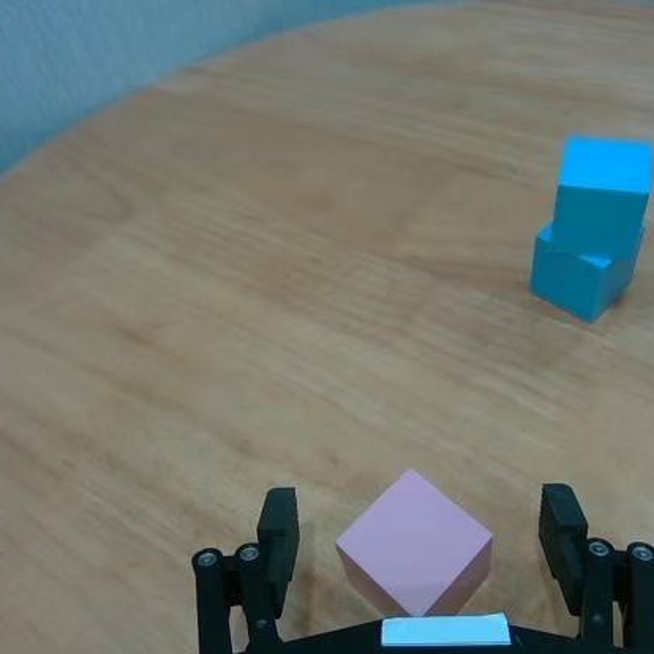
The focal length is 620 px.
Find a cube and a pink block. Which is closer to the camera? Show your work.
Cube: pixel (605, 177), depth ≈ 20.8 cm
Pink block: pixel (416, 553), depth ≈ 16.0 cm
Depths: 16.0 < 20.8
Closer to the camera: pink block
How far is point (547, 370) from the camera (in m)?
0.232
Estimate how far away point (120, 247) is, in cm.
30.8
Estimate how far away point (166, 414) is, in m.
0.236
